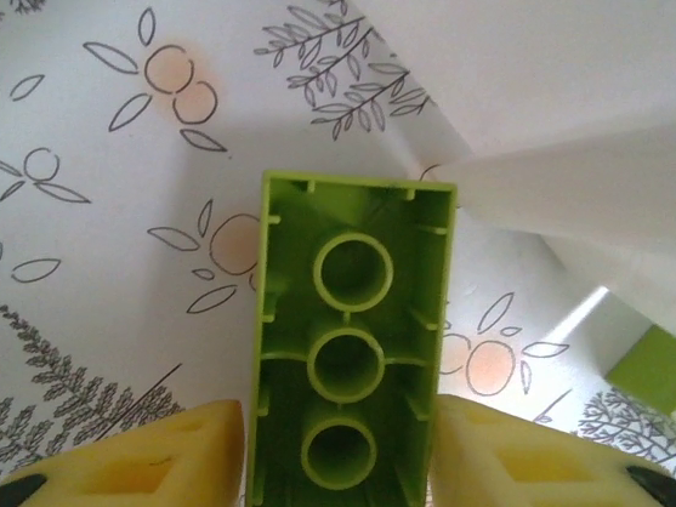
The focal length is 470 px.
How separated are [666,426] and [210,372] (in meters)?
0.106

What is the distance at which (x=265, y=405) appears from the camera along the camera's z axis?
0.081m

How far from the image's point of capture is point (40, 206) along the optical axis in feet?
0.303

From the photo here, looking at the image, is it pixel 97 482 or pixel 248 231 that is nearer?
pixel 97 482

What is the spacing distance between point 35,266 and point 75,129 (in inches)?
1.14

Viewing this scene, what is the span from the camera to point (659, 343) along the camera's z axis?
4.08 inches

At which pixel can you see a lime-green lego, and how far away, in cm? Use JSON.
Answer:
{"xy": [348, 320], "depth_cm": 8.4}

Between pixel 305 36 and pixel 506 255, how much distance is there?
6.2 centimetres

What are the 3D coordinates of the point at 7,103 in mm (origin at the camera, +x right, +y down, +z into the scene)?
(-64, -29, 89)

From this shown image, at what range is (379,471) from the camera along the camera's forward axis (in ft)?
0.305

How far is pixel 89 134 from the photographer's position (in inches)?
3.61

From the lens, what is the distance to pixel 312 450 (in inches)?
3.44

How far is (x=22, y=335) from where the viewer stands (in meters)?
0.095

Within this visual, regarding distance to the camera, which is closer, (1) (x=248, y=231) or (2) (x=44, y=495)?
(2) (x=44, y=495)

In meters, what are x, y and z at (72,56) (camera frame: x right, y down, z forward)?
(-0.052, -0.038, 0.090)

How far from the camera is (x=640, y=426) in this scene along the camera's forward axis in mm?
112

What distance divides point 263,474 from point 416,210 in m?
0.057
